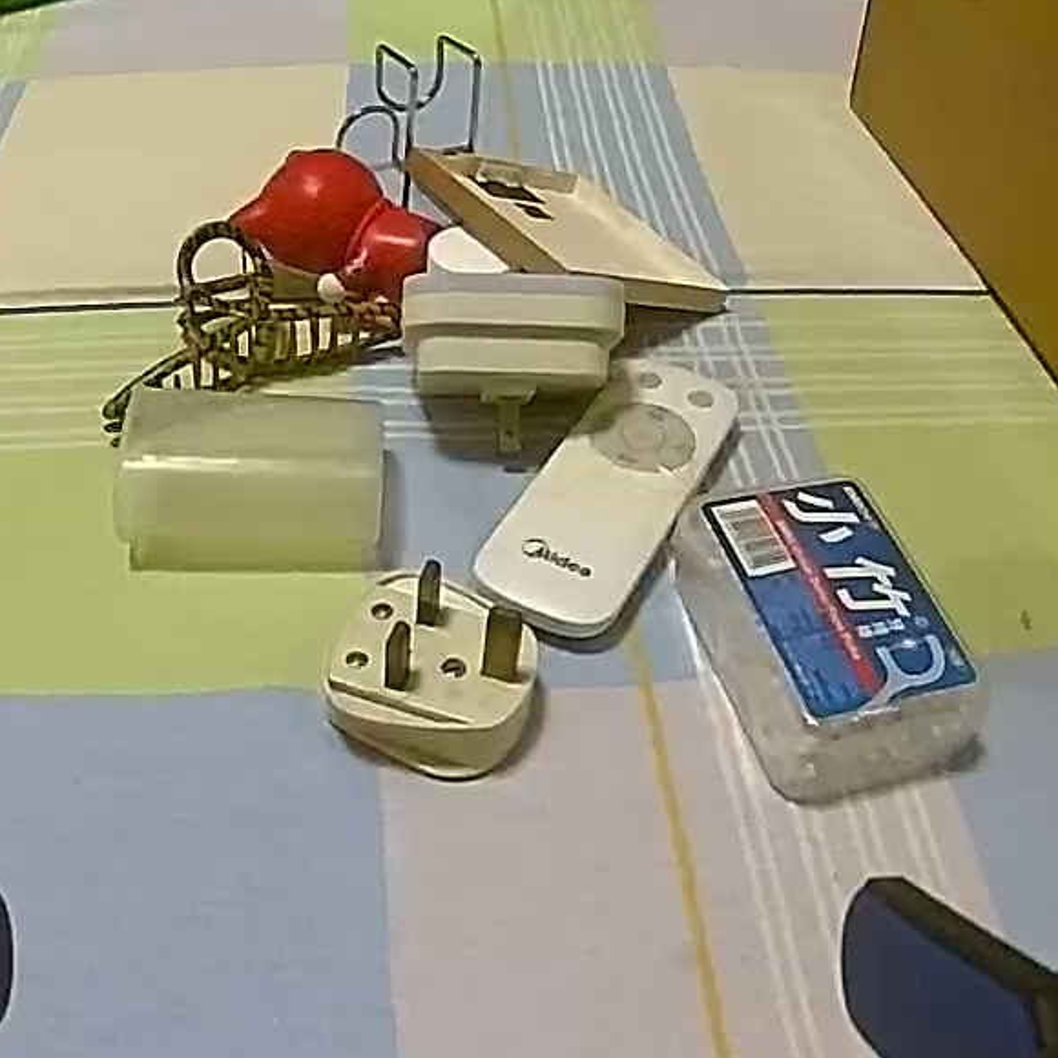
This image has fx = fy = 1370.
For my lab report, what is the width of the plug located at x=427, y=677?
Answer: Roughly 5.2 cm
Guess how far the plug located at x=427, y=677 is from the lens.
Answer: Roughly 32.7 cm
